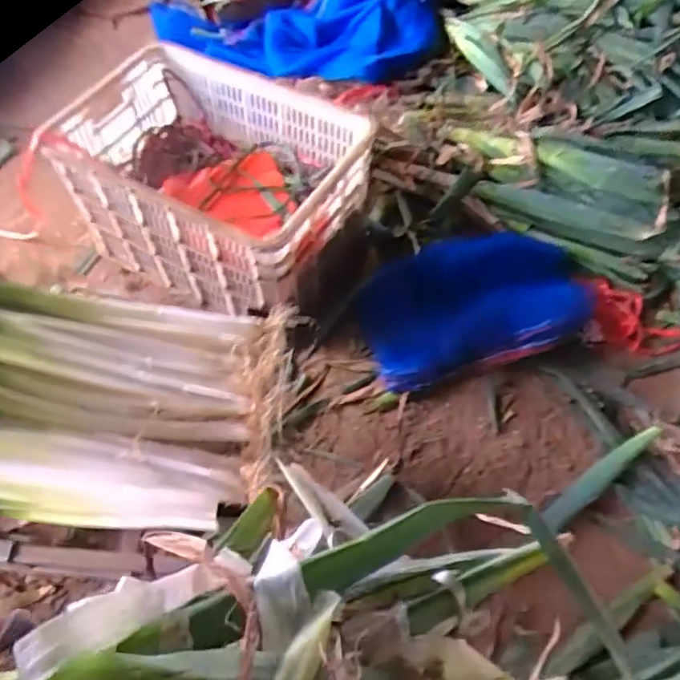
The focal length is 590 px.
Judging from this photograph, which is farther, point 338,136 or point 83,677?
point 338,136

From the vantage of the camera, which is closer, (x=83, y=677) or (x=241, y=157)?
(x=83, y=677)

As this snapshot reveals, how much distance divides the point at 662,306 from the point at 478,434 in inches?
18.82

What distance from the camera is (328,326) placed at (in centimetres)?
118.9

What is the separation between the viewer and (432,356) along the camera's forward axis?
1.16 metres

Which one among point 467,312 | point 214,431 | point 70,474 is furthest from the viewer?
point 467,312

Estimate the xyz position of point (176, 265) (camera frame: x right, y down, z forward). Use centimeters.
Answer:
(-30.9, -14.0, 110.5)

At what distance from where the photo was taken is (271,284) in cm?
99.5

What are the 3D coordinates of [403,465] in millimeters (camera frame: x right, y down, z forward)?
(111, 218, 1017)

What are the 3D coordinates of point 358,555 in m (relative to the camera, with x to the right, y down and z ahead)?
(0.014, 0.159, 0.432)

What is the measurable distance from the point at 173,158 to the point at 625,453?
1029mm

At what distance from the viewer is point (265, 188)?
3.851ft

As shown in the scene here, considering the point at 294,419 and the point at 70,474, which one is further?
the point at 294,419

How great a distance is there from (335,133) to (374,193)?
0.28 m

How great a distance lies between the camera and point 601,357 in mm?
1115

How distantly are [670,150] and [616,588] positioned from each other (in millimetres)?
853

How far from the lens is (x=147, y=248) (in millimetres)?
1121

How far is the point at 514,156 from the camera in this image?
1181mm

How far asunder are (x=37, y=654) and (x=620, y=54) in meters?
1.45

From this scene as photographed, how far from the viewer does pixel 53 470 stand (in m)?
0.62

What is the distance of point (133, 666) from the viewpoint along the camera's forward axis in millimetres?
343

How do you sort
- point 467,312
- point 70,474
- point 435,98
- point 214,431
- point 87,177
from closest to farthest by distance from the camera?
point 70,474 → point 214,431 → point 87,177 → point 467,312 → point 435,98

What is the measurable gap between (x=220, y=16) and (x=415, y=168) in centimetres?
77.5
